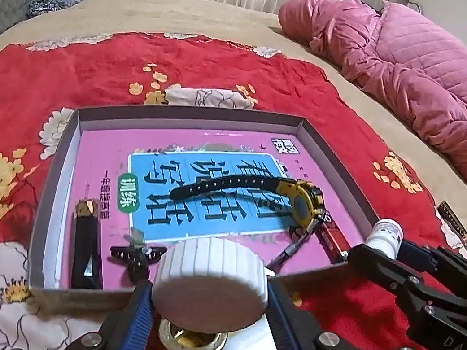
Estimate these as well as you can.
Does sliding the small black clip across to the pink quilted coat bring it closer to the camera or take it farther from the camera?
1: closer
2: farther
2
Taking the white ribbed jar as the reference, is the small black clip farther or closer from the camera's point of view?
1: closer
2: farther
2
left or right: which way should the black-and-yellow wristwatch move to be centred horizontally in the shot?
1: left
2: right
1
